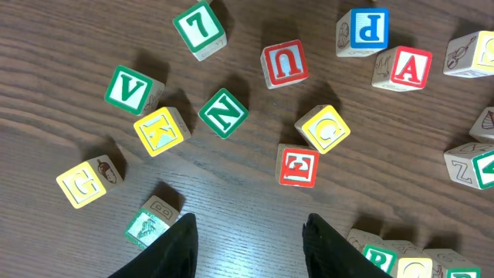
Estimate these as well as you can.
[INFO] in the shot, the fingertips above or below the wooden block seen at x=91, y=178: Below.
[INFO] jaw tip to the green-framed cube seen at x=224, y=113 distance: 0.114 meters.
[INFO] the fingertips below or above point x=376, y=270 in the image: Above.
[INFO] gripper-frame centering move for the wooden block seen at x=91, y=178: 0.124 meters left, 0.043 meters down.
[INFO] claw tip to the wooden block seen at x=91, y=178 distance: 0.160 meters.
